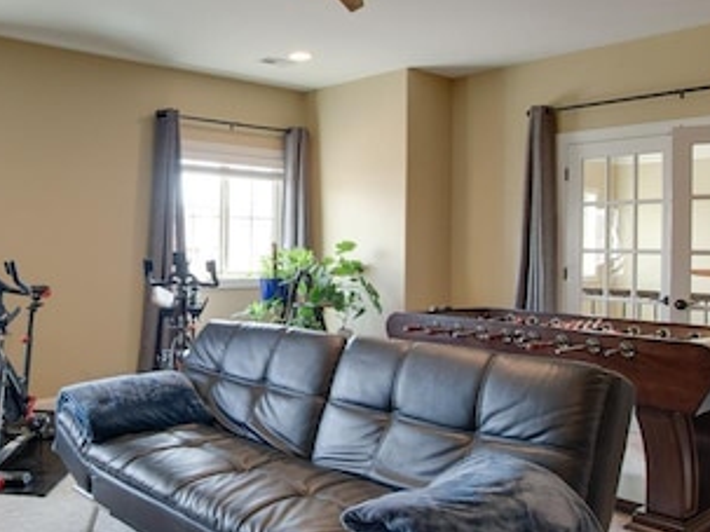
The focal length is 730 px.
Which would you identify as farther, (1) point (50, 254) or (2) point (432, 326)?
(1) point (50, 254)

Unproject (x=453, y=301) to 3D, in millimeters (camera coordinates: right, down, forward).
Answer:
(760, 282, 6214)

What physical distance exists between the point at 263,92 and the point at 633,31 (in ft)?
9.10

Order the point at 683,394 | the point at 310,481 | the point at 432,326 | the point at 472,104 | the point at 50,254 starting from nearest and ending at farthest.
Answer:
the point at 310,481 < the point at 683,394 < the point at 432,326 < the point at 50,254 < the point at 472,104

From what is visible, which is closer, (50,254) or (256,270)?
(50,254)

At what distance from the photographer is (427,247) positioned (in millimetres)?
6003

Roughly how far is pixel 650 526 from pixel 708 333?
3.24 ft

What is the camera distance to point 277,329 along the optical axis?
3127 mm

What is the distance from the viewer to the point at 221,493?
87.5 inches

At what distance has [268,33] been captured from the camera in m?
4.72

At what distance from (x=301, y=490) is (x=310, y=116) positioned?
4696mm

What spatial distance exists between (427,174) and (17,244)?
10.5 ft

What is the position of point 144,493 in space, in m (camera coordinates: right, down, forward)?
(-0.71, 0.77, 2.37)

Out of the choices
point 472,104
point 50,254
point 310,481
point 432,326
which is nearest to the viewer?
point 310,481

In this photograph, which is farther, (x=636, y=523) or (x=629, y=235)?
(x=629, y=235)

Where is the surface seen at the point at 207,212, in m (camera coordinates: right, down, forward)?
(-1.23, -0.45, 5.92)

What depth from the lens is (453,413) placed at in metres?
2.47

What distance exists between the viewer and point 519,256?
5659 millimetres

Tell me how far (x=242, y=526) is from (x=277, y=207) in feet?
14.9

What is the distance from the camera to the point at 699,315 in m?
5.03

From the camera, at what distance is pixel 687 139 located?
4943 mm

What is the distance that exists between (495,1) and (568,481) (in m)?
2.97

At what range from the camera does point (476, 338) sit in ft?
12.7
